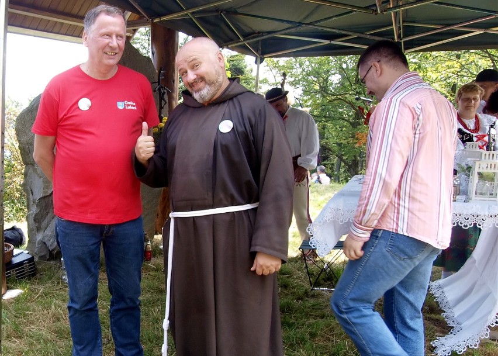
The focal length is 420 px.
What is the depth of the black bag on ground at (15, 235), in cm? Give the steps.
Edge pixels: (14, 225), (14, 247)
Physical size ~ 26.7 cm
Size in pixels = 247 - 225 = 22 px
Distance from the camera = focal length * physical size / size in pixels = 420 * 26.7 / 22 = 509.7 cm
